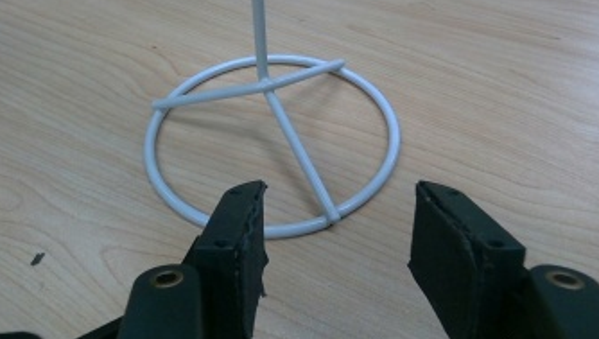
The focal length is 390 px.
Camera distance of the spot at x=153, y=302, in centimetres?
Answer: 6.2
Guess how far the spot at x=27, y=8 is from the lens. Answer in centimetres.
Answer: 31.3
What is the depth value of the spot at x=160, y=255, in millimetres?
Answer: 167
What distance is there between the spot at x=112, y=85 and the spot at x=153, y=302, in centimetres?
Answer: 22.0
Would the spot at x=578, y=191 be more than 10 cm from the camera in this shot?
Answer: Yes.
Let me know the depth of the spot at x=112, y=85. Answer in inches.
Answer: 9.7
